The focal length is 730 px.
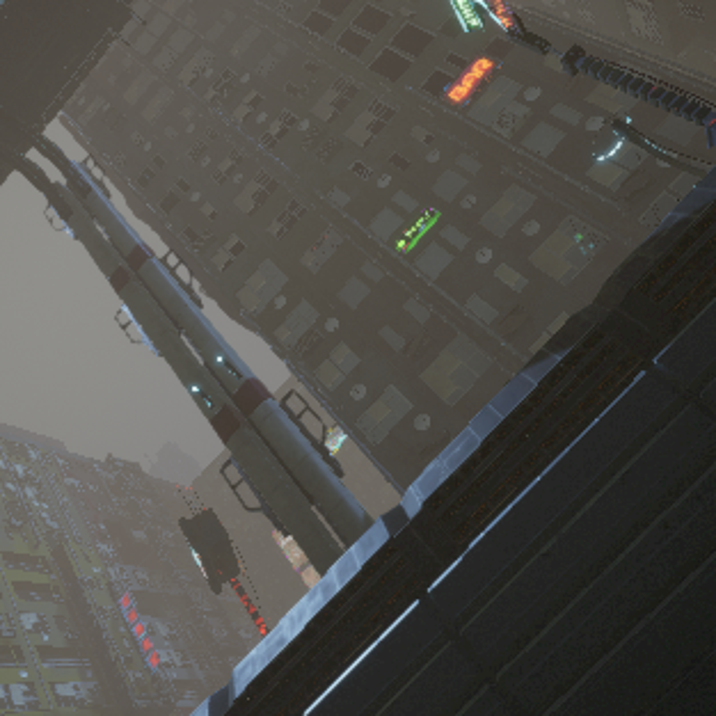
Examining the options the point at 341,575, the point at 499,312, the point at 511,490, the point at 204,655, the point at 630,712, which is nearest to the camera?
the point at 630,712

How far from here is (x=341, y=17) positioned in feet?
117

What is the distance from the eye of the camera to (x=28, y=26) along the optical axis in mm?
30268

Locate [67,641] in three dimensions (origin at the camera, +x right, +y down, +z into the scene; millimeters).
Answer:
(-22082, 21317, 53427)

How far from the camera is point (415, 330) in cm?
2982

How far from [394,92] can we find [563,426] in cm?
2291

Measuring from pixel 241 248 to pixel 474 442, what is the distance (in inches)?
832

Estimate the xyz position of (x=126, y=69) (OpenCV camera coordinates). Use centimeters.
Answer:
(-1521, -1885, 4573)

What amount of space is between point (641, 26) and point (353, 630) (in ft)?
114

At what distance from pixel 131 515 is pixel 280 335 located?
52.9 metres

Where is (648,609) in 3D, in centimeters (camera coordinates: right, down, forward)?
(470, 415, 1296)

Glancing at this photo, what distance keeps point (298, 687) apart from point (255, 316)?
19.1 meters

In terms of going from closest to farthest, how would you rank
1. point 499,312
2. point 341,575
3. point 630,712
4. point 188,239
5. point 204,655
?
1. point 630,712
2. point 341,575
3. point 499,312
4. point 188,239
5. point 204,655

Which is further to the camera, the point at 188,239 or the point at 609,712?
the point at 188,239

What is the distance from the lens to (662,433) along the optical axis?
13.6 m

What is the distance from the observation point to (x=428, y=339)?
2898 centimetres

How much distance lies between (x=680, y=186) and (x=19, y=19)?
1069 inches

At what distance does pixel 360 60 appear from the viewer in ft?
111

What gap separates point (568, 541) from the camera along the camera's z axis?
1365 centimetres

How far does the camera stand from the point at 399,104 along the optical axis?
3414 centimetres

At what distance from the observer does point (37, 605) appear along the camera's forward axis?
54.0 m

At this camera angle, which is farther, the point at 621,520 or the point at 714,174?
the point at 714,174

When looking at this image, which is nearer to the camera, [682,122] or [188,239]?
[682,122]
